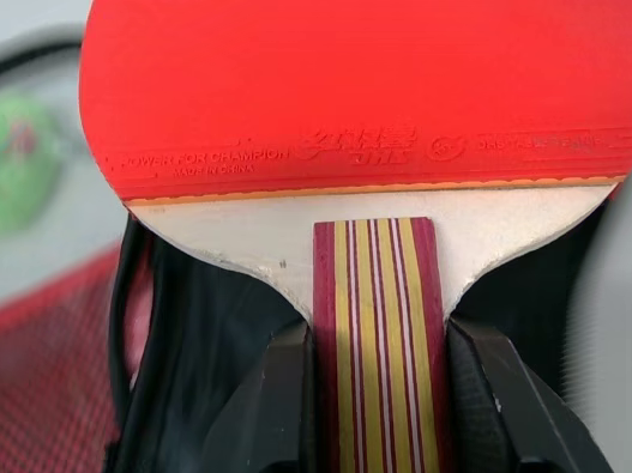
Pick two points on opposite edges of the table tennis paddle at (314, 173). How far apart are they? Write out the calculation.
Actual size ≈ 12.0 cm
Endpoints: (103, 173), (629, 173)
Size in the image = 629 − 103 = 526 px
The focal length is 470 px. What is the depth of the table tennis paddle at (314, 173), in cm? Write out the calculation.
Depth = focal length × actual size ÷ size in the image = 470 × 12.0 ÷ 526 = 10.7 cm
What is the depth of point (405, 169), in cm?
10.6
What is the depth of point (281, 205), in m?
0.107
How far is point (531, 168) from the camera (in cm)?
10.6
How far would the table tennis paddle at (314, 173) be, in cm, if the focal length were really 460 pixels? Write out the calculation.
Depth = focal length × actual size ÷ size in the image = 460 × 12.0 ÷ 526 = 10.5 cm
